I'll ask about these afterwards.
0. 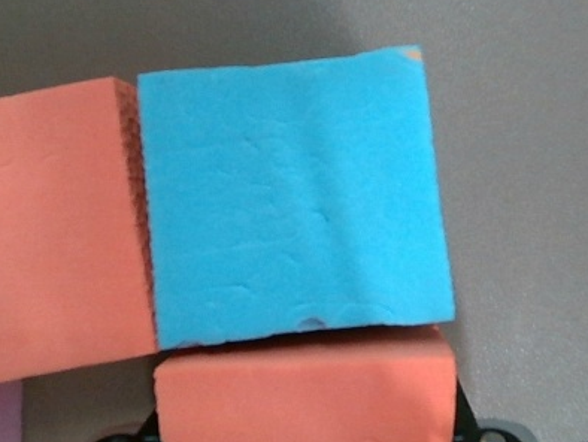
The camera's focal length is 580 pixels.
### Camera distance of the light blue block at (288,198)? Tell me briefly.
It's about 120 millimetres away.

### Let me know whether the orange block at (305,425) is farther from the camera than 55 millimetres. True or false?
True

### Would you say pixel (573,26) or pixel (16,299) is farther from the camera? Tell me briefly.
The farther one is pixel (573,26).

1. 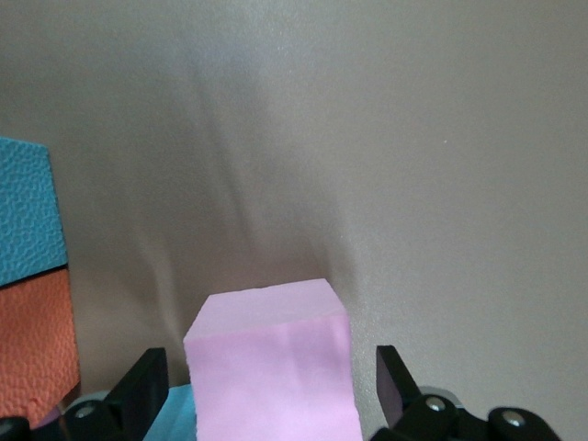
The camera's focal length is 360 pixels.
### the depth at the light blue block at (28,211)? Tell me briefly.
Estimated at 156 millimetres.

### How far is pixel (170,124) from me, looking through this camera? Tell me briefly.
The camera is 181 millimetres from pixel (170,124).

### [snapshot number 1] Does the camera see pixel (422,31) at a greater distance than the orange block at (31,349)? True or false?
True

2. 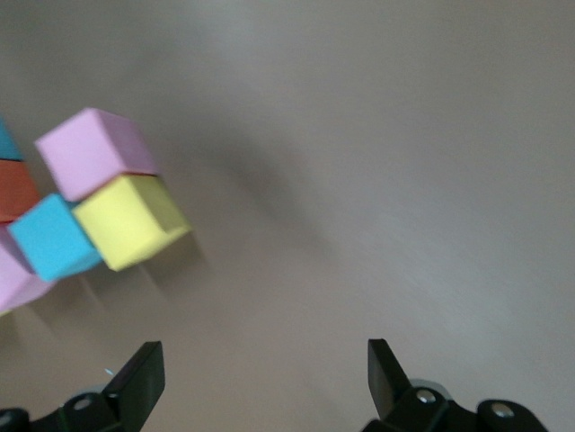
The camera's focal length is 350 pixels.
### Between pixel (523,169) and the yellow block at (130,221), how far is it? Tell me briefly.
~361 millimetres

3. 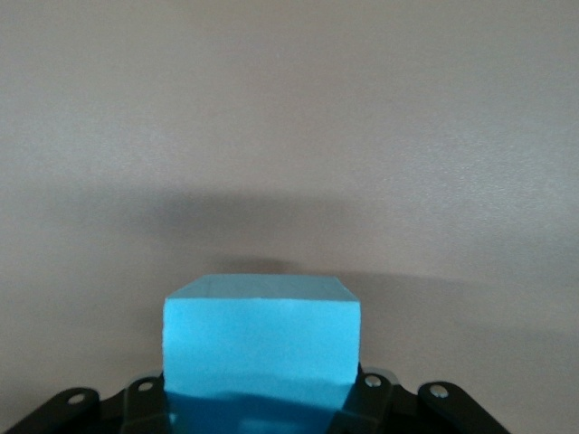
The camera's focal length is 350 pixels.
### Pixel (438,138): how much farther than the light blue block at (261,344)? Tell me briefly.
Close to 99 millimetres.

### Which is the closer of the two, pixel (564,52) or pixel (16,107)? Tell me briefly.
Pretty sure it's pixel (564,52).

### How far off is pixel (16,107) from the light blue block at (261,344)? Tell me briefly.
About 259 millimetres, straight-line.

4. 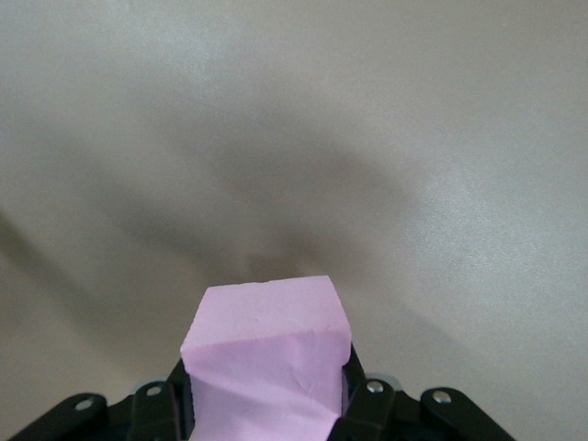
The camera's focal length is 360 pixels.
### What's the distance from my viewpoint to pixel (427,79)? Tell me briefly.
About 229 millimetres from the camera.

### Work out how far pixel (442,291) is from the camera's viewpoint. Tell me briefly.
Pixel (442,291) sits about 238 millimetres away.

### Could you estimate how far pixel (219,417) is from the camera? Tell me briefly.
125 millimetres from the camera.

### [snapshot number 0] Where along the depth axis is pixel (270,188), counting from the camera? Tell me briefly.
Depth: 121 millimetres.

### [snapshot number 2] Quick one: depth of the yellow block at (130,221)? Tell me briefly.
The depth is 303 millimetres.

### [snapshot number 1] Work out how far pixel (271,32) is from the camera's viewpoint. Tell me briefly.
About 184 millimetres from the camera.

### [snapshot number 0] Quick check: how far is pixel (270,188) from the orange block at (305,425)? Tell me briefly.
Roughly 47 millimetres in a straight line.

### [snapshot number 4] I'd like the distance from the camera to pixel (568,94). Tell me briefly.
The depth is 212 millimetres.

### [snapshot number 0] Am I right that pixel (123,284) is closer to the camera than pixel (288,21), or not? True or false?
True

